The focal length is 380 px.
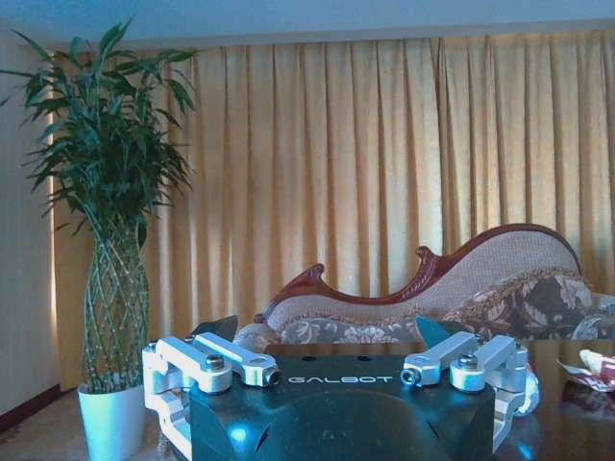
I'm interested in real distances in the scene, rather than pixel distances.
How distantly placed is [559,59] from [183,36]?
8.141 ft

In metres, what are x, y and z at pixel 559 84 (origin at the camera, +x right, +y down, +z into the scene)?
(1.684, -1.019, 2.526)

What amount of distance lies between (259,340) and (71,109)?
4.623ft

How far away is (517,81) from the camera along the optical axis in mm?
2533

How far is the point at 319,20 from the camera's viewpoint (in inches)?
86.45

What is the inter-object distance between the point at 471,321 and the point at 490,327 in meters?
0.084

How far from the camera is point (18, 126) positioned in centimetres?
229.8

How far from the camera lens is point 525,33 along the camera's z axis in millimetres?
2513

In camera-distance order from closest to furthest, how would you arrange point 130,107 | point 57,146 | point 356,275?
point 57,146 < point 130,107 < point 356,275

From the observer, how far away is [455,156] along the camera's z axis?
2.530m

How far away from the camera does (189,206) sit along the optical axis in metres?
2.565

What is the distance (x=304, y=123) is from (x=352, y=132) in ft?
1.075

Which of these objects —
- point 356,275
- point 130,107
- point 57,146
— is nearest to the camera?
point 57,146

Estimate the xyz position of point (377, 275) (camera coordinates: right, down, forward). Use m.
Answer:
(0.449, 0.265, 2.513)

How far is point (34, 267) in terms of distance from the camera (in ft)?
7.864

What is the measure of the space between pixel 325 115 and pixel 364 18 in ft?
2.020

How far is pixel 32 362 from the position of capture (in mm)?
2354

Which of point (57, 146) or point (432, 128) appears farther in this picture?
point (432, 128)

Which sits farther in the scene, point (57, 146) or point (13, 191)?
point (13, 191)

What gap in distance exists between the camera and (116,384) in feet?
6.214

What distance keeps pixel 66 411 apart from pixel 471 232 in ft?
9.239

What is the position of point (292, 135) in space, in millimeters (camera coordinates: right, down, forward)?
(-113, -669, 2546)
